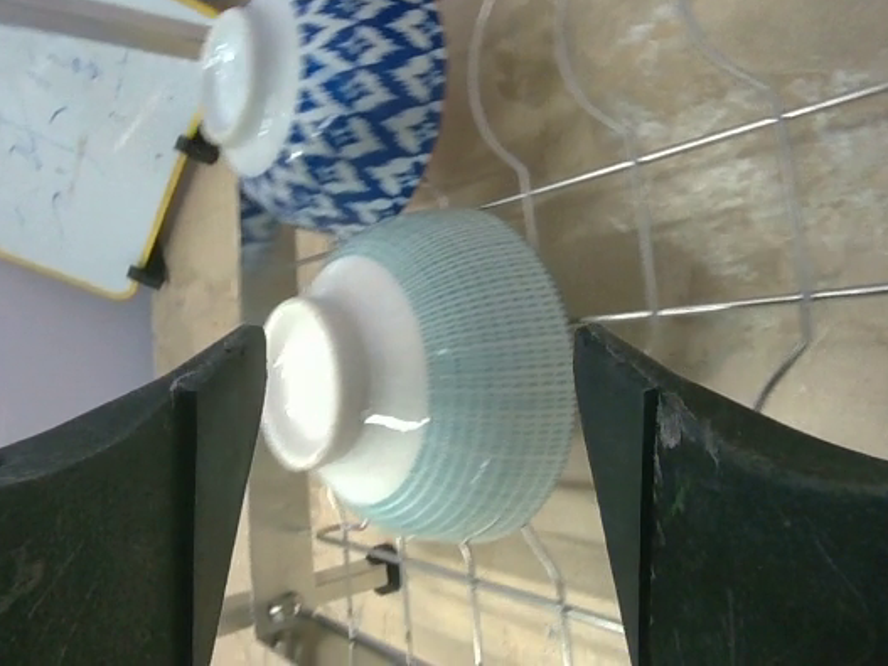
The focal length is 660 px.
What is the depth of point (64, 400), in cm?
61.1
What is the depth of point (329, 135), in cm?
22.5
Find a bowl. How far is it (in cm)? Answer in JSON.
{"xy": [422, 378], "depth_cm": 17.6}
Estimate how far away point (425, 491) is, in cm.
18.0
